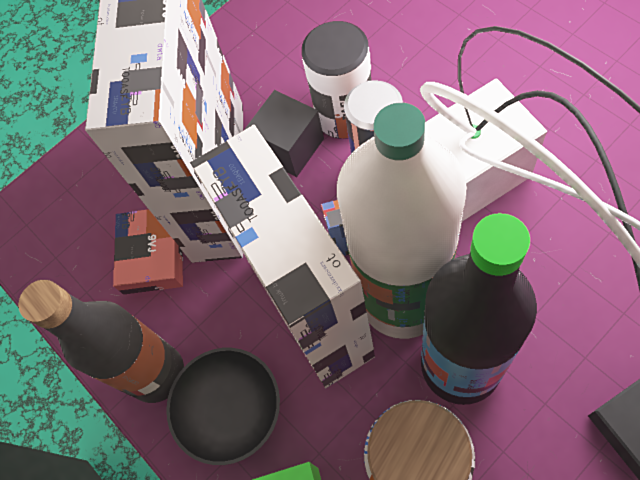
Prompt: How far does the camera sit from the bowl at 223,406 in centimeters?
Response: 64.6

Prompt: Which one is more in the foreground, the bottle at 478,313 or the point at 16,63?
Response: bottle at 478,313

Prompt: Please tell me the depth of the box at 289,253 as seen from the camera. Report lengths in centimeters.
Response: 46.7

Prompt: Determine the distance from the box at 289,253 to the bottle at 478,313. Report lengths in centimeters.
Response: 13.3

Prompt: Estimate depth: the point at 131,304. Report lengths in centimeters.
Response: 70.4

